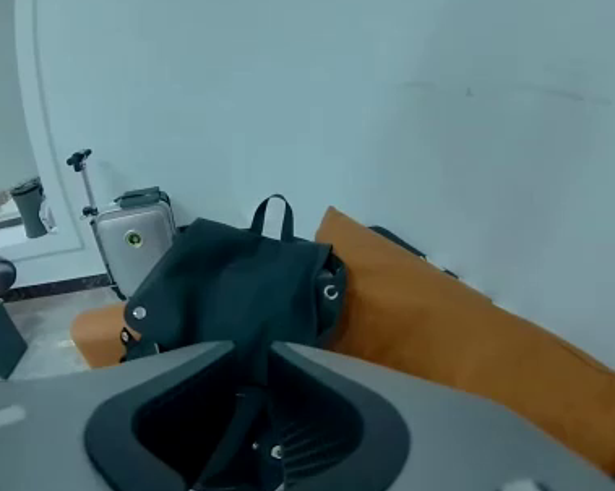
The surface at x=380, y=60 and the surface at x=43, y=355: which of them is farther from the lens? Tell me briefly. The surface at x=43, y=355.
What's the distance to the surface at x=213, y=13 from the camera position? Tell me briefly. Maybe 78.3 centimeters.
what's the real distance the surface at x=43, y=355 to the surface at x=49, y=185
Tell me briefly. Around 86.2 centimeters.
For this photo, is the surface at x=322, y=135 or the surface at x=99, y=203 closer to the camera? Tell me briefly. The surface at x=322, y=135, I think.
Quick one: depth of the surface at x=49, y=185? Tell me briefly. About 76.1 centimeters.
In the actual world, the surface at x=213, y=13 is how far from the surface at x=99, y=203? Tell me briefly. Just about 108.1 centimeters.
How far do you reckon the surface at x=322, y=135 is from the surface at x=380, y=60? Answer in a sentence. They're about 27.3 centimeters apart.
At what distance from the camera does the surface at x=116, y=94 appear? Tell me briefly. 75.7 centimeters from the camera.
